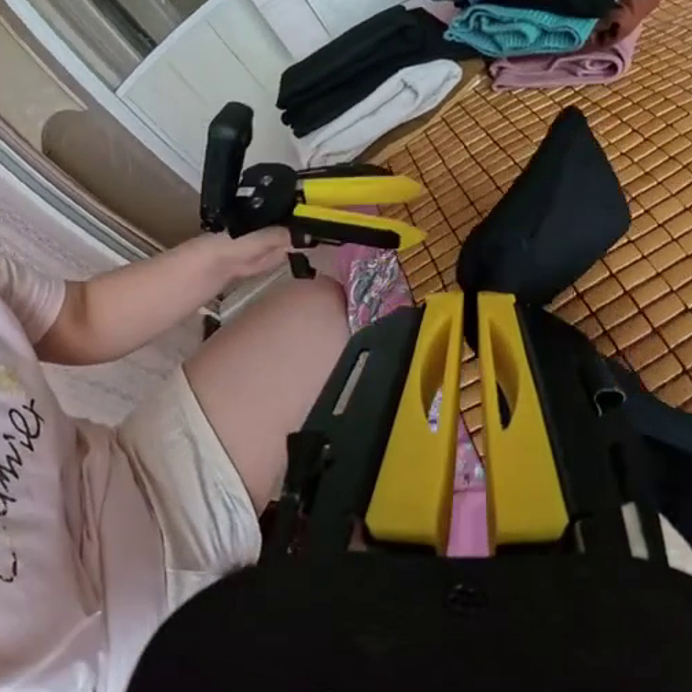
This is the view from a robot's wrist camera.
Depth comparison between the point at <455, 19> and the point at <521, 571>: which is farther? the point at <455, 19>
Tell me the distance between the camera and the point at <453, 54>. (Unit: mm) 491mm
Looking at this photo, is the point at <361, 412> or the point at <665, 65> farther from where the picture was taken? the point at <665, 65>
Which is at less depth: the point at <229, 536> or the point at <603, 293>? the point at <603, 293>
